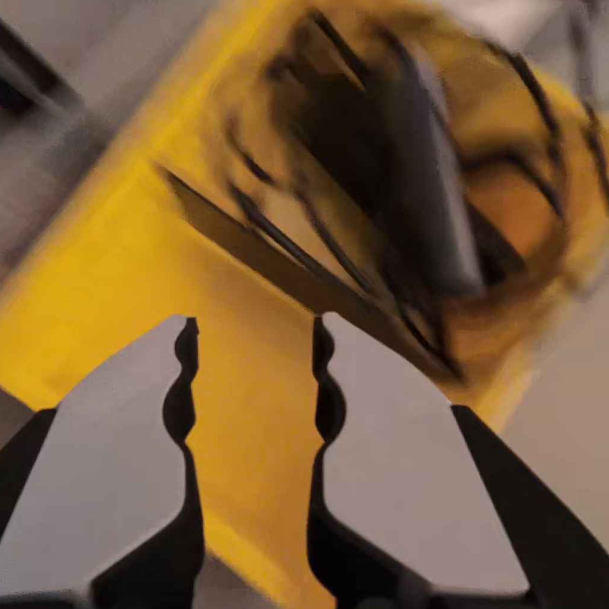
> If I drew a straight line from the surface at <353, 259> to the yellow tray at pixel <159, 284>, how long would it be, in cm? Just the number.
13.5
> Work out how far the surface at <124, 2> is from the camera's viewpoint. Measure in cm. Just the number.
37.2
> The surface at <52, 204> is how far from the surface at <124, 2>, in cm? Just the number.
17.4
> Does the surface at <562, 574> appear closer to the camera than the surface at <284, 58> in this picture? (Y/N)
Y
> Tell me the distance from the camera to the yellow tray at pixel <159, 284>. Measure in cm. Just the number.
32.7
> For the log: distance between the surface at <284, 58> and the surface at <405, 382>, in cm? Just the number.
26.3
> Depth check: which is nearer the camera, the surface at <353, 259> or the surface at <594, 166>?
surface at <594, 166>
